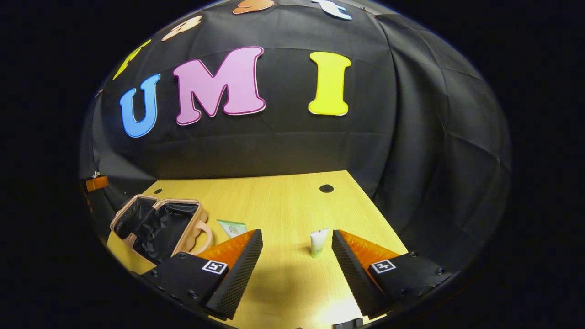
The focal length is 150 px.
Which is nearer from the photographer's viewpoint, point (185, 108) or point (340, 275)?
point (340, 275)

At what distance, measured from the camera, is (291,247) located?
321 millimetres

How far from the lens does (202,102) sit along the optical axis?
0.407 meters

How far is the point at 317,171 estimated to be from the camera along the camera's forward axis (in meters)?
0.672

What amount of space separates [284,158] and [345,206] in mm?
325

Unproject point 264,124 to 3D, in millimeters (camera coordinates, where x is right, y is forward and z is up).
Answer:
(-103, 508, 182)

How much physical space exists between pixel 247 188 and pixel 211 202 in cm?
16.2

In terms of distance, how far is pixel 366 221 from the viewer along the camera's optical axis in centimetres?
37.5

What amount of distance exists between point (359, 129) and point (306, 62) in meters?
0.379

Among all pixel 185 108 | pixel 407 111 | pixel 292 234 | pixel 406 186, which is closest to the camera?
pixel 292 234

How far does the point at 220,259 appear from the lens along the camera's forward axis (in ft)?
0.258

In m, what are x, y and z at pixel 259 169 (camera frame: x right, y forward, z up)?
(-0.146, 0.634, -0.004)

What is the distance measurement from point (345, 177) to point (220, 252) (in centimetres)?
61.5

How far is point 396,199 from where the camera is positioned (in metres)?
0.620

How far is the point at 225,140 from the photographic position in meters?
0.522

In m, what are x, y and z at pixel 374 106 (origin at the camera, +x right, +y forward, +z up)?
(0.353, 0.514, 0.307)

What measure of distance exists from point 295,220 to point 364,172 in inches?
19.13

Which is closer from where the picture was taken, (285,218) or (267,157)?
(285,218)

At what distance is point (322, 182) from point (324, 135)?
0.719 feet

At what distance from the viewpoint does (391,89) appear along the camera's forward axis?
472 millimetres

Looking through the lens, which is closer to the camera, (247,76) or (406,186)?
(247,76)

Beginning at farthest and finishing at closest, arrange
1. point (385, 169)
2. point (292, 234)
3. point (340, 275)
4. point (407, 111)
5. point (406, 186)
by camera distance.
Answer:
point (385, 169)
point (406, 186)
point (407, 111)
point (292, 234)
point (340, 275)

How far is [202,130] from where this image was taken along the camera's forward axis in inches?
18.75
